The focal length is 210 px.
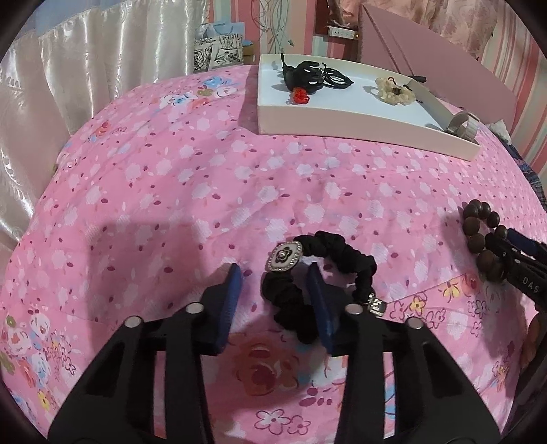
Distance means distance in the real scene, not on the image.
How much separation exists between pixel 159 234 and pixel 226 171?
7.3 cm

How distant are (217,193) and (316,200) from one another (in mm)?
74

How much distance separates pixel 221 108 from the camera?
0.704 feet

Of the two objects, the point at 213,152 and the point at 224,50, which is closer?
the point at 213,152

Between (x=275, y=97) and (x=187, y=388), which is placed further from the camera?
(x=275, y=97)

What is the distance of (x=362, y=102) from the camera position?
0.841ft

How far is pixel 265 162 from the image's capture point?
0.578ft

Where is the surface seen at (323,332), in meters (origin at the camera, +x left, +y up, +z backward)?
(-0.020, -0.045, -0.073)

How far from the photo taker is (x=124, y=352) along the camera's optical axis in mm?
47

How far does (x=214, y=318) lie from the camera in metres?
0.075

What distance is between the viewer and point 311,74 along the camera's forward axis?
233 millimetres

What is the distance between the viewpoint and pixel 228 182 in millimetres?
161

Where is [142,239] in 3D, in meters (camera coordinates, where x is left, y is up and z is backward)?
(0.094, -0.016, -0.130)

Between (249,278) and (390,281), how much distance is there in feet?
0.299

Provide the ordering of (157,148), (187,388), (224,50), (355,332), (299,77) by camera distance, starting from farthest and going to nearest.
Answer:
(224,50) → (299,77) → (157,148) → (355,332) → (187,388)

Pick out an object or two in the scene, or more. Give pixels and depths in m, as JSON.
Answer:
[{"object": "black fabric scrunchie", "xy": [345, 251], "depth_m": 0.122}, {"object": "shallow white tray", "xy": [359, 126], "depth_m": 0.187}, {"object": "rhinestone flower charm", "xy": [284, 257], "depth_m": 0.121}]

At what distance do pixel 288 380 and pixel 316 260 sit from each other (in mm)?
74

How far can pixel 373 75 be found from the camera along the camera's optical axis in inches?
12.47
